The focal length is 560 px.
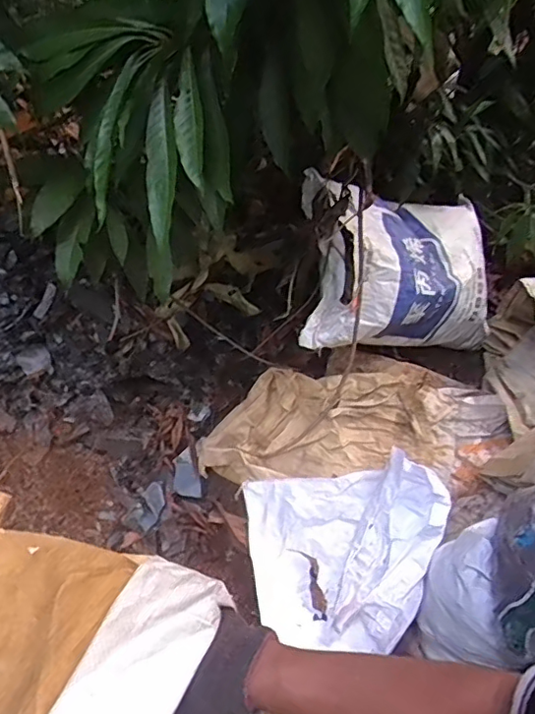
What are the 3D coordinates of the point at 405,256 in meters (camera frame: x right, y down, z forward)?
(0.349, -0.254, 1.424)

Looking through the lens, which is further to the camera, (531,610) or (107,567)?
(531,610)

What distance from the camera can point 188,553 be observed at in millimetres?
1399

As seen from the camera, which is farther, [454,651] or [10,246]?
[10,246]

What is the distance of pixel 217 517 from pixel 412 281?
0.762 metres

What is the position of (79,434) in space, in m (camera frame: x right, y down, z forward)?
(-0.486, 0.199, 1.455)

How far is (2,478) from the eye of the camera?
4.557 feet

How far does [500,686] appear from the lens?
414 mm

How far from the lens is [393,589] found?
1238 millimetres

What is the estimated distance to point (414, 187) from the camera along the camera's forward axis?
6.098 feet

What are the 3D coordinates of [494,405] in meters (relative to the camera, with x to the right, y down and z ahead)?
(0.580, 0.125, 1.445)

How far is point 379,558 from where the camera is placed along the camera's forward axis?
128.6 cm

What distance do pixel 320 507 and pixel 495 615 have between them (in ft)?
1.467

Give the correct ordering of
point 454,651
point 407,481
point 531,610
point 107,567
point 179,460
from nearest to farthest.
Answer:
point 107,567 → point 531,610 → point 454,651 → point 407,481 → point 179,460

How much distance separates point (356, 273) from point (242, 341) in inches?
14.25

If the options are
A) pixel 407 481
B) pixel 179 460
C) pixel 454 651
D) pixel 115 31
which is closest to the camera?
pixel 115 31

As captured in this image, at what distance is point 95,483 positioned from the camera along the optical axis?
1.458 m

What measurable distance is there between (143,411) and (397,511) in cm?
72.6

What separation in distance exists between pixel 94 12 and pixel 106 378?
2.793 ft

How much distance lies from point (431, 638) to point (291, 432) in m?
0.545

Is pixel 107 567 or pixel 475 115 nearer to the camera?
pixel 107 567

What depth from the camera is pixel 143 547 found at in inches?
55.58

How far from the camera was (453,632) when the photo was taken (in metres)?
1.124
